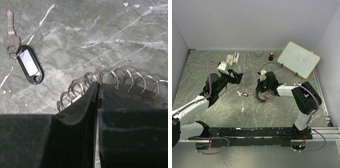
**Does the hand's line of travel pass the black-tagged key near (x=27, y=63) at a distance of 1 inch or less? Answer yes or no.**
no

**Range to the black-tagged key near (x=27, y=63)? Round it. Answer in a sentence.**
From the viewpoint of this photo, the black-tagged key near (x=27, y=63) is 7 inches away.

